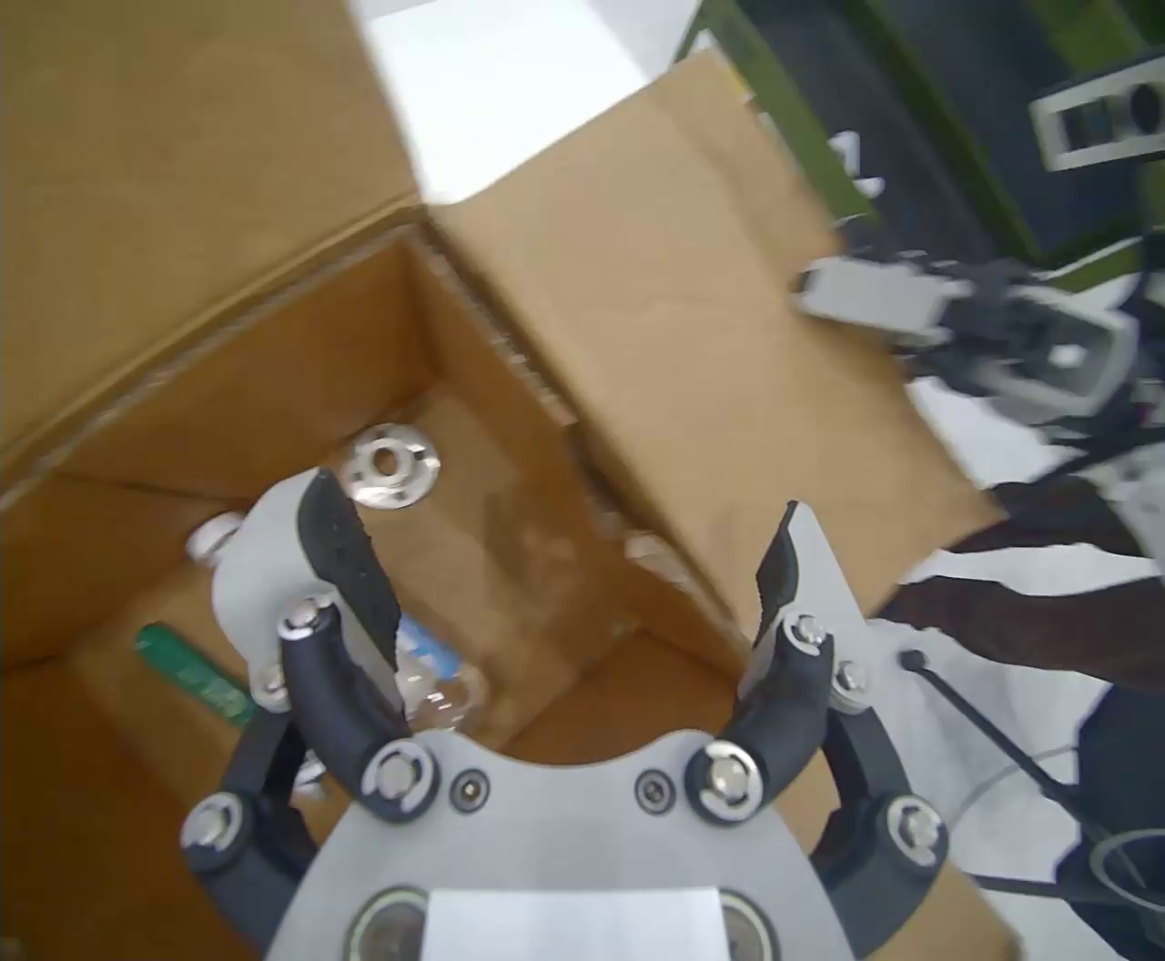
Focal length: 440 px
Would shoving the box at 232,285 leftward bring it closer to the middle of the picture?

No

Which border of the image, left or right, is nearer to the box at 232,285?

Left

